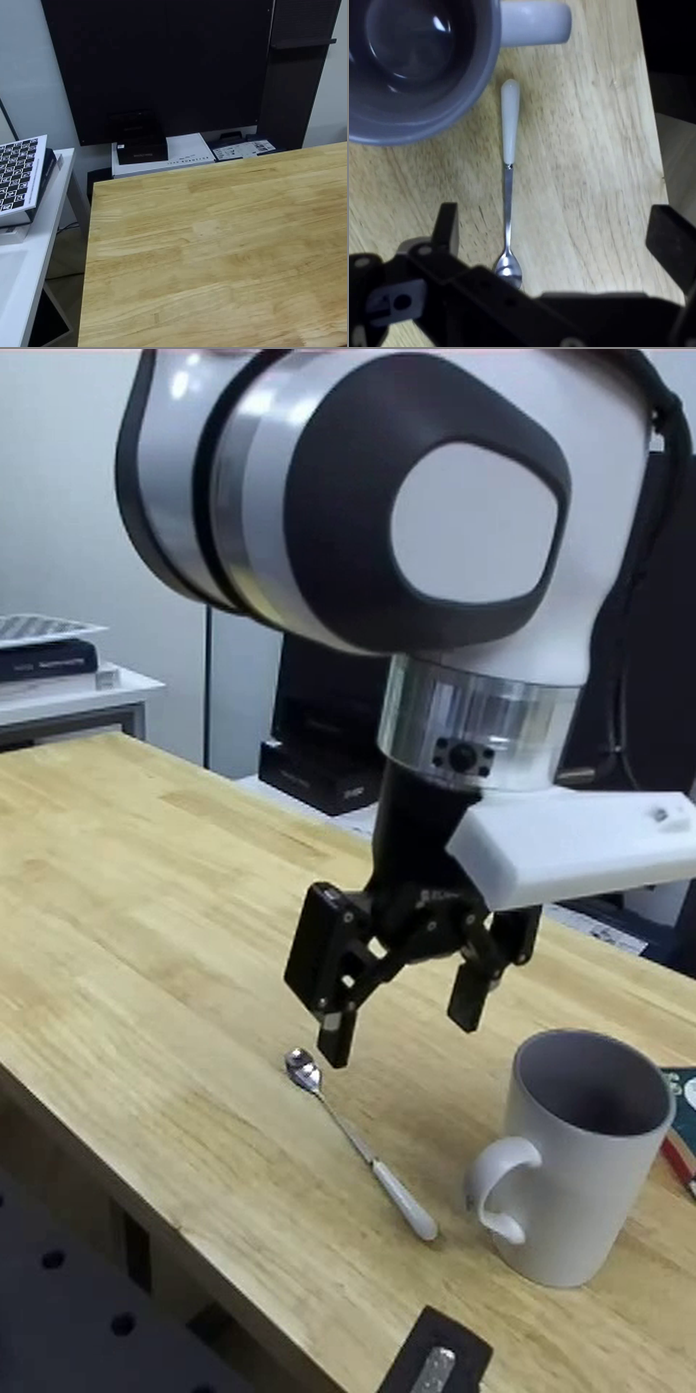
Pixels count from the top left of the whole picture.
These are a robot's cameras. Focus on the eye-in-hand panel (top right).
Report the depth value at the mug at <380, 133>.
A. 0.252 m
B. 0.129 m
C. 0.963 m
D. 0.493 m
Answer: B. 0.129 m
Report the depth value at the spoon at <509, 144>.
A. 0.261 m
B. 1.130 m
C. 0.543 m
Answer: A. 0.261 m
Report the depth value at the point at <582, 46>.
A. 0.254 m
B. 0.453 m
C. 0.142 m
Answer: A. 0.254 m
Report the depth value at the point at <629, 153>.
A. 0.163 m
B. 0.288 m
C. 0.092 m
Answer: B. 0.288 m
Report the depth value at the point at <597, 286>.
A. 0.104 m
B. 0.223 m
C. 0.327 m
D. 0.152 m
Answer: C. 0.327 m
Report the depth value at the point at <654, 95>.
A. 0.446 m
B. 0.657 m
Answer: B. 0.657 m
